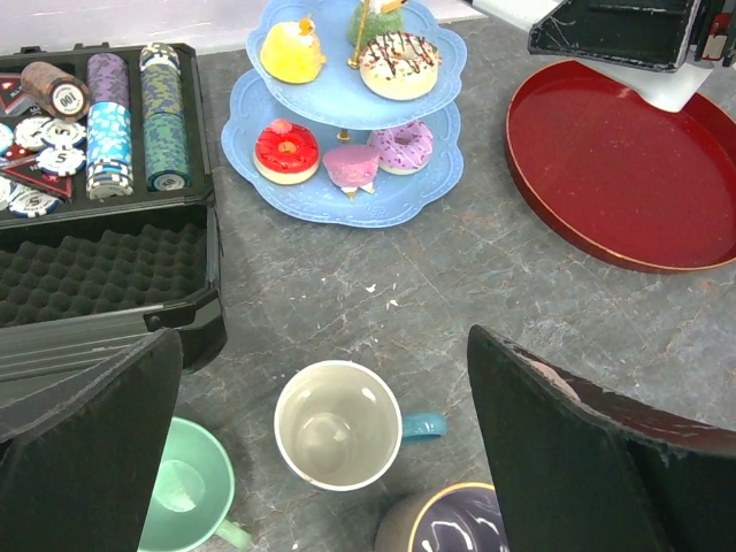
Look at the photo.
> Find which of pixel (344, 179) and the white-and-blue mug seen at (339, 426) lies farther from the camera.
pixel (344, 179)
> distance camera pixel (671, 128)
0.639 meters
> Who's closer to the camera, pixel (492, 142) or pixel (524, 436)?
pixel (524, 436)
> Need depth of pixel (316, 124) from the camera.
0.536 meters
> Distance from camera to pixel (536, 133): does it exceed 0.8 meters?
nope
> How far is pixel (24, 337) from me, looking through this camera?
0.228 meters
